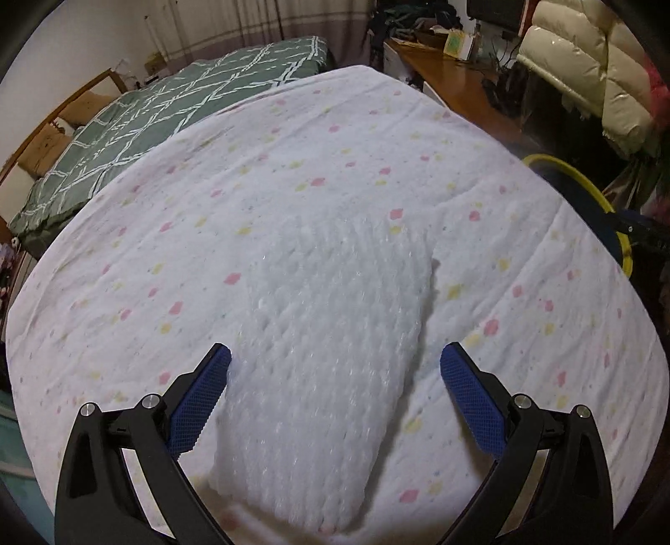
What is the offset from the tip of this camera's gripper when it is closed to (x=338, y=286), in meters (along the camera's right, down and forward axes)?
(0.003, -0.029, 0.003)

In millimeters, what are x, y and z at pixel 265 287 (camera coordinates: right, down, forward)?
(-36, 6, 136)

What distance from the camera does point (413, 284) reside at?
132 mm

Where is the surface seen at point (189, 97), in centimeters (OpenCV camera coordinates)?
(-67.6, -84.6, 85.9)

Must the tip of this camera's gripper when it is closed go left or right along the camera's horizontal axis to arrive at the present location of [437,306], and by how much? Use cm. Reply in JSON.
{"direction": "right", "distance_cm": 5.4}

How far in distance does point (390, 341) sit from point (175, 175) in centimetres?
22.2

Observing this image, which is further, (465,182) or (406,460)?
(465,182)

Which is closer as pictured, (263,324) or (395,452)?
(395,452)

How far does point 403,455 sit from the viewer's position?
0.300 feet

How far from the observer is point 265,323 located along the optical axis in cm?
12.4

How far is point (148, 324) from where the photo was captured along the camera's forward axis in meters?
0.130

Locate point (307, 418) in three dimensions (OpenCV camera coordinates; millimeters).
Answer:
(-11, 62, 99)

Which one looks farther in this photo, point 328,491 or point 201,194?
point 201,194

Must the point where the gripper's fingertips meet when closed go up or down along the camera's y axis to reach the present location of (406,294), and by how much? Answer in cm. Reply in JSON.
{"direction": "up", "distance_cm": 2.5}

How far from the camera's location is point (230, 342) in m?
0.123

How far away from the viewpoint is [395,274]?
13.5 centimetres

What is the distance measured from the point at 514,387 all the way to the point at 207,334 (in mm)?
165

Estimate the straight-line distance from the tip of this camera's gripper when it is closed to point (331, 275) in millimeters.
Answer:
35

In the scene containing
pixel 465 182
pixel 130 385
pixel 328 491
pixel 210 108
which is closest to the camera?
pixel 328 491

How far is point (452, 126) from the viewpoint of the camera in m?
0.208

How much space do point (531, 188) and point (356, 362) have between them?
0.207 meters

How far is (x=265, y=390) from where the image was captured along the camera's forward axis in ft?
0.348

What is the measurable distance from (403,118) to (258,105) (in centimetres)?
15.0

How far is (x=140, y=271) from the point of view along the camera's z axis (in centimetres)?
15.0

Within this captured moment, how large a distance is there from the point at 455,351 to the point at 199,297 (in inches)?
5.43

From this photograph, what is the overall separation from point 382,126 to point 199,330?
0.222m

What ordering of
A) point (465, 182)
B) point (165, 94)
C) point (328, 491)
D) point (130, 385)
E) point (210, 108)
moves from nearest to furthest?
point (328, 491)
point (130, 385)
point (465, 182)
point (210, 108)
point (165, 94)
